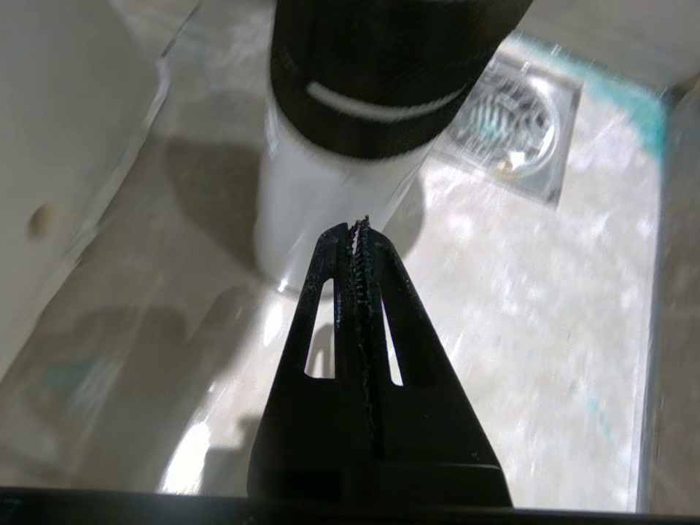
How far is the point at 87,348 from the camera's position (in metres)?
0.224

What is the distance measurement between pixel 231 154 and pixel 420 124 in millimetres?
190

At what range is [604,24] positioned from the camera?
0.337 m

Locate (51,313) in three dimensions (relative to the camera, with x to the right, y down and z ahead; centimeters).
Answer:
(-15.3, 2.6, 22.6)

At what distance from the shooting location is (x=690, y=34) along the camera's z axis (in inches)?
12.88

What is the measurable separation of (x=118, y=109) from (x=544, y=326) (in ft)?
0.888

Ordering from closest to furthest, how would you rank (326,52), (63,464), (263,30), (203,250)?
(326,52)
(63,464)
(203,250)
(263,30)

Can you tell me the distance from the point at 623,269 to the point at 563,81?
0.146m

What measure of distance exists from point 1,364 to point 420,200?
0.245 meters

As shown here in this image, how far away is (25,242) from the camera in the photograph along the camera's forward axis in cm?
19.7

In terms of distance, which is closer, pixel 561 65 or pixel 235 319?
pixel 235 319

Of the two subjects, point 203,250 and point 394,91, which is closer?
point 394,91

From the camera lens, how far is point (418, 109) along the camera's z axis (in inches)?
4.47

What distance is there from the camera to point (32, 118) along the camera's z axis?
0.593ft

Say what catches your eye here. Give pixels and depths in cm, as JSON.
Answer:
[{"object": "steel floor drain", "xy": [512, 132], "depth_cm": 33.4}]

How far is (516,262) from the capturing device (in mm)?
297

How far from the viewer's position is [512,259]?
29.7cm

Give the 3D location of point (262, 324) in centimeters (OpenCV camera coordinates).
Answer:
(-4.7, 3.3, 25.0)
